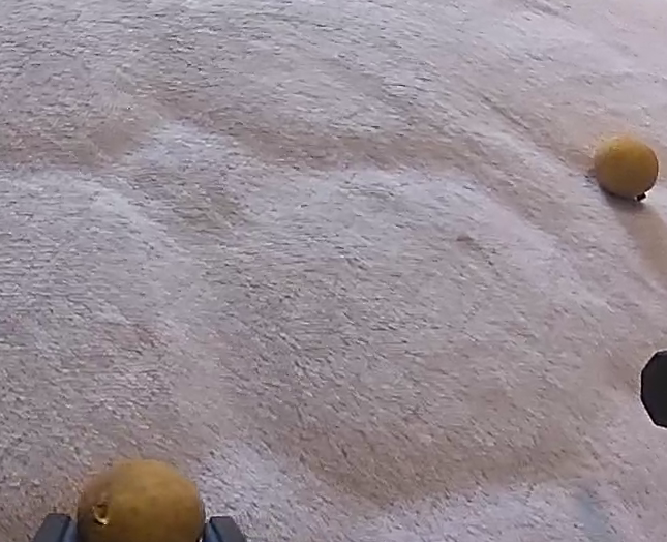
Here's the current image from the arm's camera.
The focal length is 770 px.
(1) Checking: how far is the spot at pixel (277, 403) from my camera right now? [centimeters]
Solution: 18.7 cm.
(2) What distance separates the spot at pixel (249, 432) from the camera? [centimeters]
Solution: 18.0 cm.
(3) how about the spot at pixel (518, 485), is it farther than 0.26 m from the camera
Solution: Nope.
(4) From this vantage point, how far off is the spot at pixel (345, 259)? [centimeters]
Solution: 22.4 cm.
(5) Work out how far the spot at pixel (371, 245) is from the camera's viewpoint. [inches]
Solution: 9.1 in.
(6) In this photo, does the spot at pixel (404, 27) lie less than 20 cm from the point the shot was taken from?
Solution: Nope.
